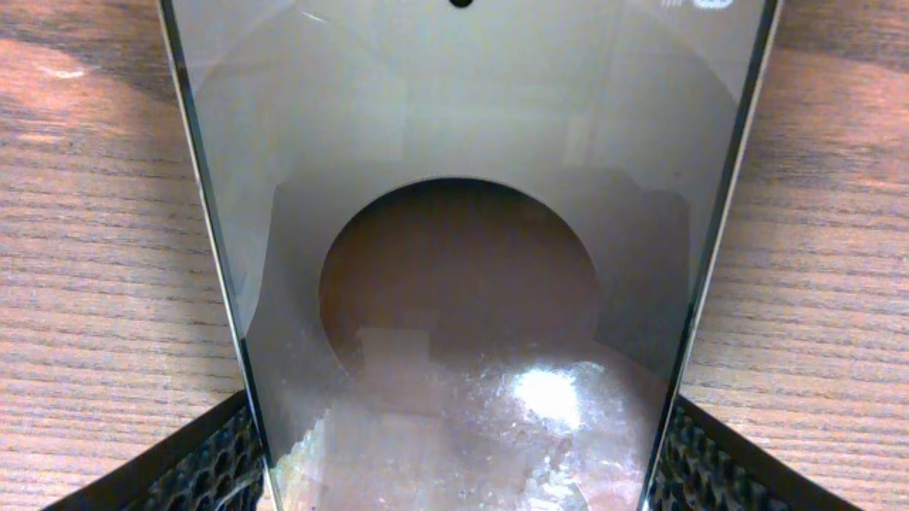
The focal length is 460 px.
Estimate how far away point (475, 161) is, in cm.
6.8
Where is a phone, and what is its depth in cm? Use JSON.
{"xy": [469, 155], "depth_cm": 6.7}
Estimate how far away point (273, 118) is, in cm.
6.6
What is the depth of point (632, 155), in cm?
6.7
